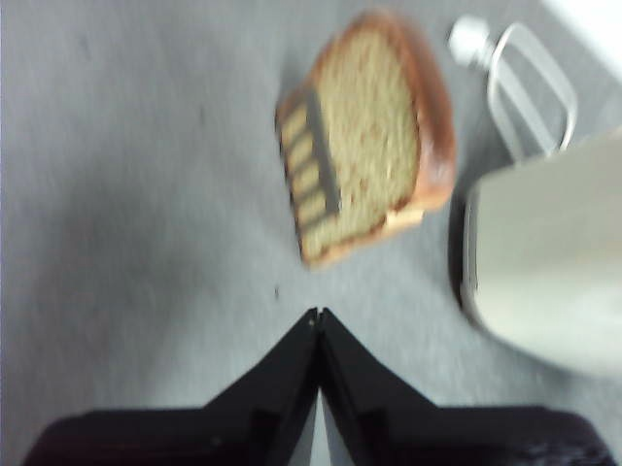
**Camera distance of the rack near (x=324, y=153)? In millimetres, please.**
Approx. 264 mm.

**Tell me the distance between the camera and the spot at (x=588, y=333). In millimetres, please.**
Approx. 323 mm.

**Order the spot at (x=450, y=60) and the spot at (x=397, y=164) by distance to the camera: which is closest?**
The spot at (x=397, y=164).

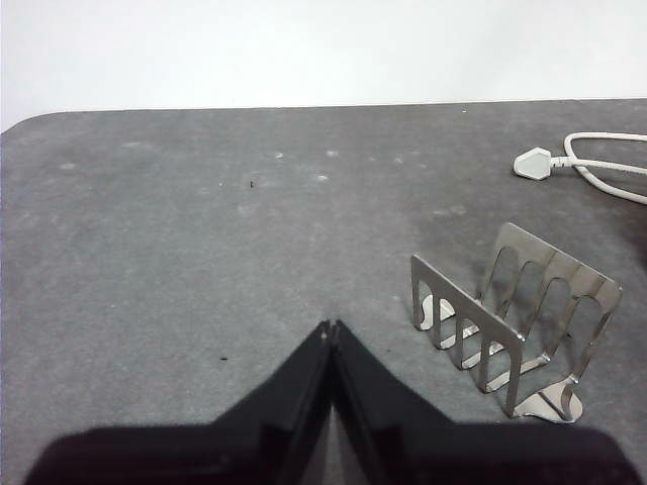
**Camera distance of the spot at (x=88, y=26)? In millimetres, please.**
Approx. 654 mm.

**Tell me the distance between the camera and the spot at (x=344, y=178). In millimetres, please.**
Approx. 513 mm.

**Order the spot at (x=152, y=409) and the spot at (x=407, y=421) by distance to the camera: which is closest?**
The spot at (x=407, y=421).

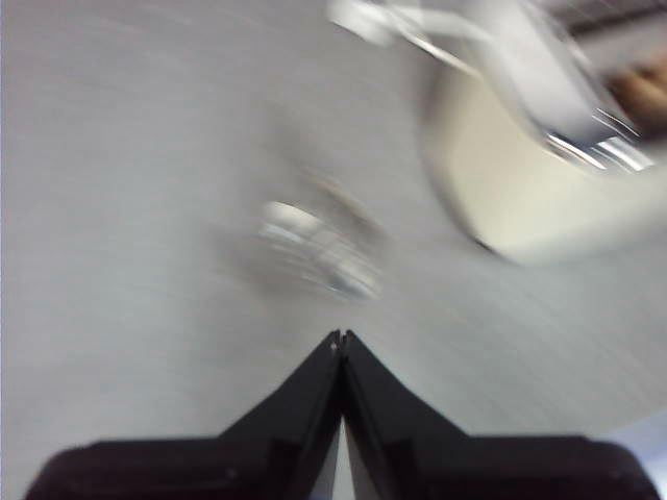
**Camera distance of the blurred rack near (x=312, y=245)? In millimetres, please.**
Approx. 483 mm.

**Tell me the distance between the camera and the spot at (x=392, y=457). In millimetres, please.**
Approx. 67 mm.

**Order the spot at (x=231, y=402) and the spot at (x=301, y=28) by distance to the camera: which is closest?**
The spot at (x=231, y=402).

